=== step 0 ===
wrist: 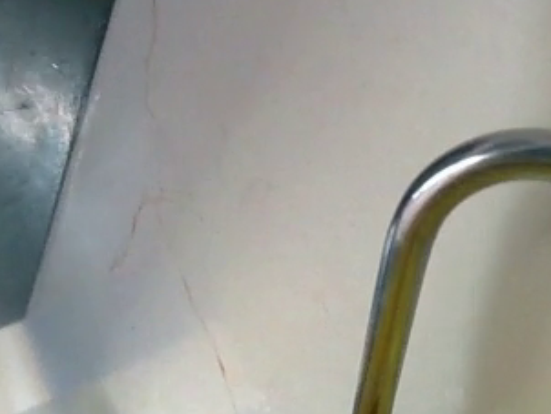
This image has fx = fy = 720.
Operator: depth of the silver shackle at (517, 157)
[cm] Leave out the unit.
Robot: 5.7
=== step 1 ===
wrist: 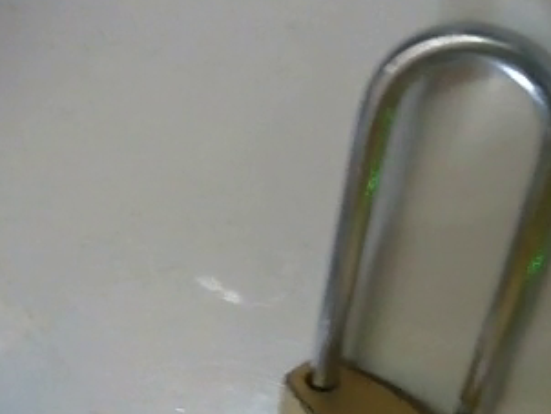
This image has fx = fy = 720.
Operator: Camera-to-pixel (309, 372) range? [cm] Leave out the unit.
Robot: 10.1
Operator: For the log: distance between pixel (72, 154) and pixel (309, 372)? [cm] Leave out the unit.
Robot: 5.3
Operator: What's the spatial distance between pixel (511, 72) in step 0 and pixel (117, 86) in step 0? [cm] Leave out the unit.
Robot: 8.6
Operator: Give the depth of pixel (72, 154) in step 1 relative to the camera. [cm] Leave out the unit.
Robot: 12.0
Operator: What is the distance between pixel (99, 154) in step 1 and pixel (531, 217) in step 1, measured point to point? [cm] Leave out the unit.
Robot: 6.9
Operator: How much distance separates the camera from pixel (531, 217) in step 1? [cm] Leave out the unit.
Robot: 7.8
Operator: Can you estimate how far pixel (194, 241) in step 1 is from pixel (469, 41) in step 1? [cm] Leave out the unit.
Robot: 5.5
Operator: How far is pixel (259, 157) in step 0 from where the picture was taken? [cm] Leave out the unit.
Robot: 10.6
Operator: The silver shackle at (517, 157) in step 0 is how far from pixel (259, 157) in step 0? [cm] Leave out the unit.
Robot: 5.3
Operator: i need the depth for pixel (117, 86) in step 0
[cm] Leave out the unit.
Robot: 13.5
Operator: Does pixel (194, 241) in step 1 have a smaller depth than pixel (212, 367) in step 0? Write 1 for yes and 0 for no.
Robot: 1
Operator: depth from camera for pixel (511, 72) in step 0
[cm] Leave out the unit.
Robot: 6.7
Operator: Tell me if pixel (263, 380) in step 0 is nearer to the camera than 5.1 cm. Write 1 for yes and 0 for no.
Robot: 0
